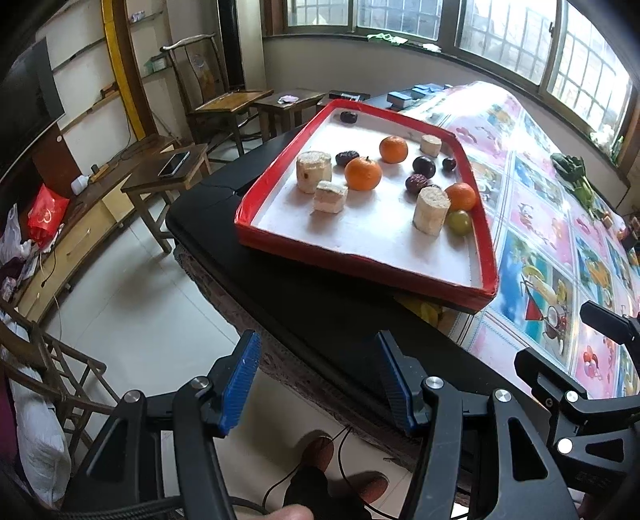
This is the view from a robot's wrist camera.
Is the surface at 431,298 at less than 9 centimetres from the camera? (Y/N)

N.

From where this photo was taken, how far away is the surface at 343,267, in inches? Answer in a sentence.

In camera coordinates, the surface at 343,267 has a depth of 6.5 inches.

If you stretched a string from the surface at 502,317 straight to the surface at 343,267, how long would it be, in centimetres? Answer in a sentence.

The real-world distance between the surface at 502,317 and the surface at 343,267 is approximately 15.3 centimetres.

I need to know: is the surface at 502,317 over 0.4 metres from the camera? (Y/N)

N.

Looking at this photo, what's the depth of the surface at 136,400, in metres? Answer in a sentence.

Looking through the camera, the surface at 136,400 is about 0.060 metres away.

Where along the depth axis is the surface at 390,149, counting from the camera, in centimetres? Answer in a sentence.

Measured from the camera, the surface at 390,149 is 24.9 centimetres away.

